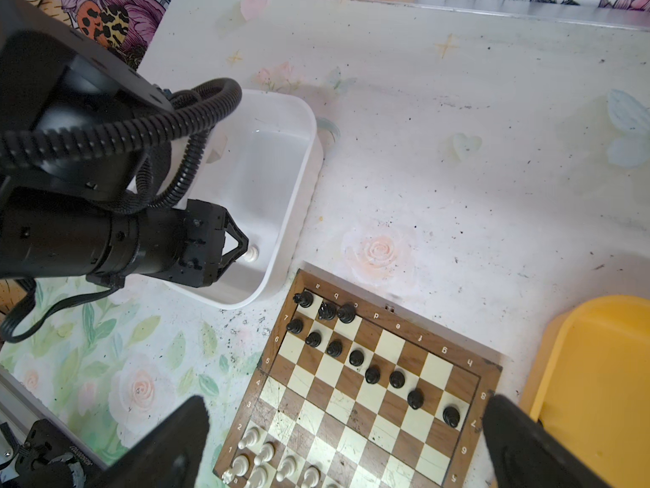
Lining my fingers up with the yellow tray at pixel (642, 390) takes a sideways move of 10.6 inches right.
To touch the white tray at pixel (262, 163), the robot must shift its gripper 4.6 inches left, 0.2 inches up and 13.9 inches forward.
In this image, the chessboard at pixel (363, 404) sits on the gripper's right.
The gripper's remaining advance to be level with the chessboard is 5.4 inches.
In the pointing direction, the distance still to close between the jaws and the yellow tray at pixel (642, 390) is 4.3 inches.
